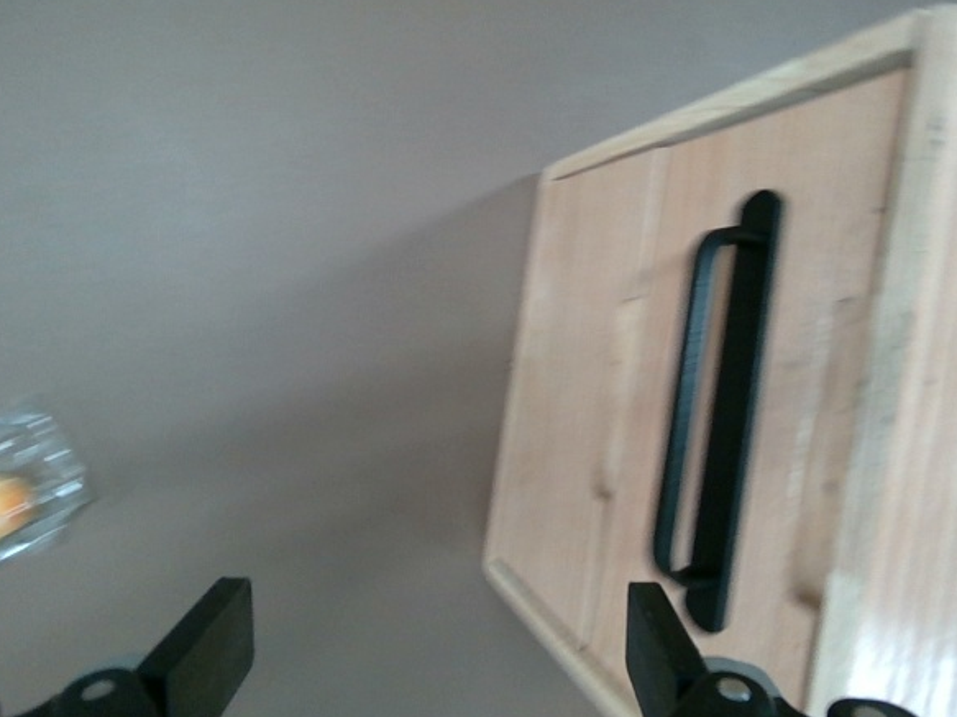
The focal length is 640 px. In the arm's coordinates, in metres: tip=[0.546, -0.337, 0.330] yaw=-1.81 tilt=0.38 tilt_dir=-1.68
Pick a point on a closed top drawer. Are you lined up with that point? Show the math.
Closed top drawer: pixel (675, 429)
Where the gripper would land: (300, 378)
Gap right in the picture ≈ 0.137 m
Gap up in the picture ≈ 0.003 m
Picture right, in the arm's axes = (cos(yaw), sin(yaw)) = (cos(-1.81), sin(-1.81)) = (-0.237, -0.972)
Picture up, in the arm's axes = (-sin(yaw), cos(yaw)) = (0.972, -0.237)
Move = gap right * picture right + gap up * picture up = 0.137 * (-0.237, -0.972) + 0.003 * (0.972, -0.237) = (-0.030, -0.134) m
New position = tip + move = (0.546, -0.337) + (-0.030, -0.134) = (0.516, -0.471) m
Distance to move = sqrt((-0.030)^2 + (-0.134)^2) = 0.137 m
Lined up (within 0.02 m)? 0.137 >= 0.02, so no
